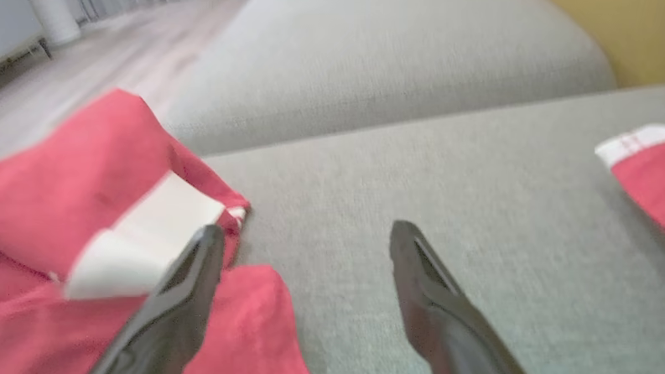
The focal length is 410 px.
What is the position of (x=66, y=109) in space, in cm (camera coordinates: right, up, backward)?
(-112.8, 33.1, -167.8)

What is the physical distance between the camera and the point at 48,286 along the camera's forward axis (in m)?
0.125

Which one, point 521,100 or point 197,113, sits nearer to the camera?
point 521,100

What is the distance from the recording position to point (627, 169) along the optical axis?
0.198 m

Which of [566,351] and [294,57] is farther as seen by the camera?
[294,57]

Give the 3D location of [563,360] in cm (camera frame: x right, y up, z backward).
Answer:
(8.2, -6.2, -14.9)

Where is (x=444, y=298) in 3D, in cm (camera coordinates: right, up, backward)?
(2.1, -2.2, -8.1)

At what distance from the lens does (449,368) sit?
0.071 m

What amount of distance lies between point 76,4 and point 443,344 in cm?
414.1

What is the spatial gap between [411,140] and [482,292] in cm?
14.8

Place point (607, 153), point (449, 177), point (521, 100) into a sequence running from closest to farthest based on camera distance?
point (607, 153), point (449, 177), point (521, 100)

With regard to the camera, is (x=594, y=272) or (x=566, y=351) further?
(x=594, y=272)

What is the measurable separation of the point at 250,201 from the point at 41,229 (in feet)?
0.471

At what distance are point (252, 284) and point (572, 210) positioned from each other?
15.9cm

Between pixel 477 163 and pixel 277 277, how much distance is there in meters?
0.152

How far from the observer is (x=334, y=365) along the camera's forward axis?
15.9 cm

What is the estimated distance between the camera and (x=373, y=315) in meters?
0.175

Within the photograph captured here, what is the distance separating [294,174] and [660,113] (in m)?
0.246

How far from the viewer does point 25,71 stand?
7.818ft

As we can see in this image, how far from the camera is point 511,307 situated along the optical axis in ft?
0.556

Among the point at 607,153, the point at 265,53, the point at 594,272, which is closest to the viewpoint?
the point at 594,272

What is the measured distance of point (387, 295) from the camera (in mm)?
182

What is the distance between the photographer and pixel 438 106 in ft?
1.523
